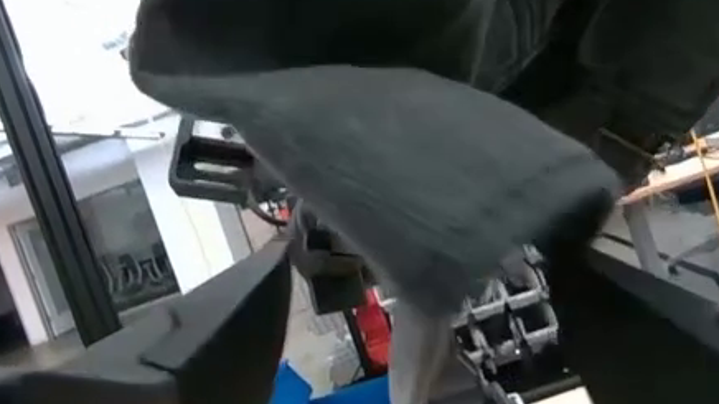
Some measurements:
How far from the camera would you say the spot at column 543, row 337 is? Use a full sentence.
Answer: The camera is separated from the spot at column 543, row 337 by 225cm.
Are the camera and the spot at column 528, row 338 separated by more than 300cm? True or false?
Answer: false
Would the spot at column 0, row 40 be more than 30cm from the camera in this shot? True or false?
Answer: true
Tell me how far it is between the spot at column 518, row 328 and the spot at column 688, row 272. Use a full sentence.
Answer: Taking depth into account, the spot at column 518, row 328 and the spot at column 688, row 272 are 146cm apart.
depth from camera for the spot at column 688, row 272
Use a full sentence.
Answer: Measured from the camera, the spot at column 688, row 272 is 304cm away.
